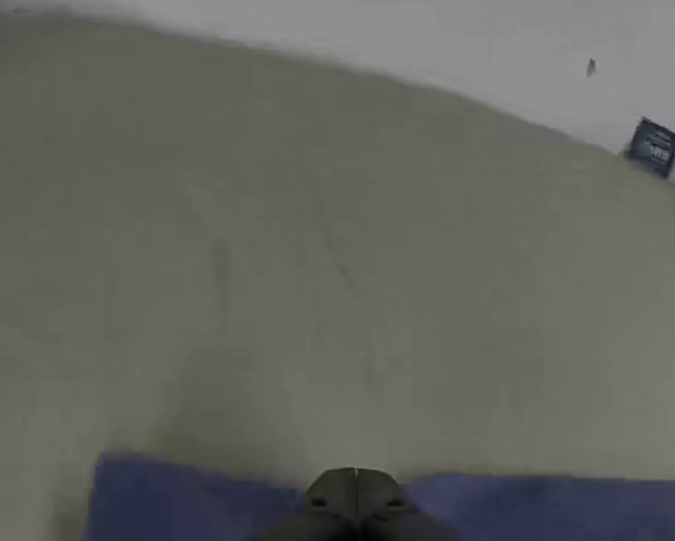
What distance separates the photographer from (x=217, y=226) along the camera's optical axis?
0.40m

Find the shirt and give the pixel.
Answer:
(596, 538)

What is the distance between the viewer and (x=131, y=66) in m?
0.67

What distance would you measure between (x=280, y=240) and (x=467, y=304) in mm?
174

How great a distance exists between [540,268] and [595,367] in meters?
0.14

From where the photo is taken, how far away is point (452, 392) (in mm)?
325

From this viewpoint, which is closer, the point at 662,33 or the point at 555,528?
the point at 555,528

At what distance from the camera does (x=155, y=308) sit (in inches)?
12.36

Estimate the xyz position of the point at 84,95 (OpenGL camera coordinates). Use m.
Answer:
(-0.343, 0.236, -0.552)

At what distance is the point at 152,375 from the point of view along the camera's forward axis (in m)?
0.27

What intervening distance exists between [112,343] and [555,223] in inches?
21.95

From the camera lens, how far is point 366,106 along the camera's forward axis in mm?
772

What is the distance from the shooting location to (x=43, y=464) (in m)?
0.21

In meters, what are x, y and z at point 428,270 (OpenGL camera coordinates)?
(0.084, 0.000, -0.429)

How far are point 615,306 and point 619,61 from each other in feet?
2.84

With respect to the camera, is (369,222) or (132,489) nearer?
(132,489)

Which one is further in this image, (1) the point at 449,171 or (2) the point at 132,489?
(1) the point at 449,171

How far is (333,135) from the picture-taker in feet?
2.04
